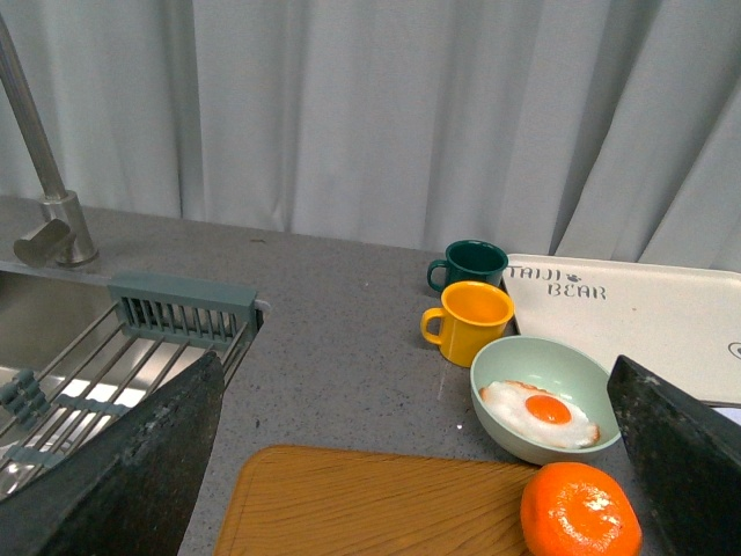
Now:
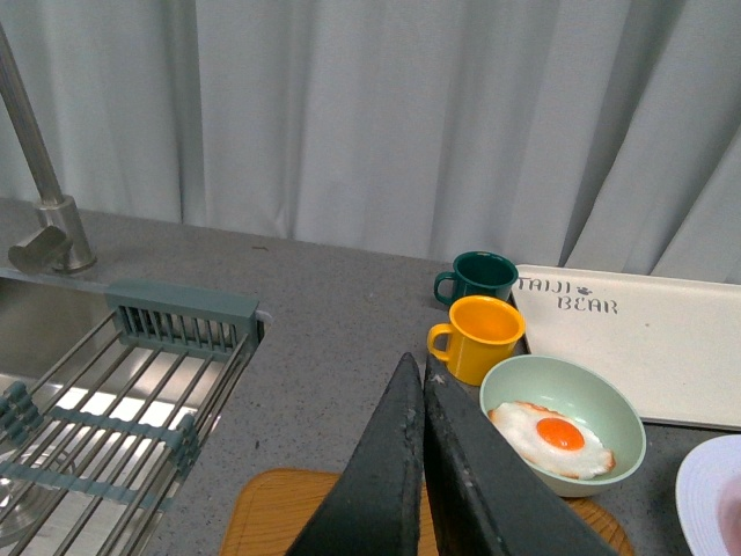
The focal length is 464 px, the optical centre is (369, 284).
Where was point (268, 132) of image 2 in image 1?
[264, 127]
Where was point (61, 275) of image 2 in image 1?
[65, 268]
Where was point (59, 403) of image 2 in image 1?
[64, 392]
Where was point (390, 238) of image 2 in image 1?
[385, 229]
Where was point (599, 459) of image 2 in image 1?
[584, 432]
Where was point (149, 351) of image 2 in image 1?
[151, 342]
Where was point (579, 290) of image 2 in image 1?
[569, 277]
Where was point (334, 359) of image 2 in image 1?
[330, 344]
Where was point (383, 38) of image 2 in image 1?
[375, 35]
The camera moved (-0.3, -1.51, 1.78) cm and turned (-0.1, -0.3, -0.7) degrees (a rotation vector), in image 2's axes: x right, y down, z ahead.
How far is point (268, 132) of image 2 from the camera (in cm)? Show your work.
Same point in image 1: (264, 127)
Lens distortion: small
With the camera's turn undone = (264, 127) rotated by (0.1, 0.3, 0.7) degrees = (268, 125)
Parallax in y = 125 - 132 = -7 px, too small to triangulate
Depth by eye ≈ 62.3 cm
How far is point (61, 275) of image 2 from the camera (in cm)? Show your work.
Same point in image 1: (65, 268)
Lens distortion: small
With the camera's turn undone = (65, 268) rotated by (0.1, 0.3, 0.7) degrees = (69, 264)
Parallax in y = 264 - 275 = -11 px
Pixels from centre = 264 - 284 = -20 px
Depth = (focal length · move down - pixels from centre · move ahead) / parallax = (464 · (-1.51) - (-20) · 1.78) / (-11) = (-700.64 - (-35.6)) / (-11) = -665.04 / (-11) = 60.5 cm
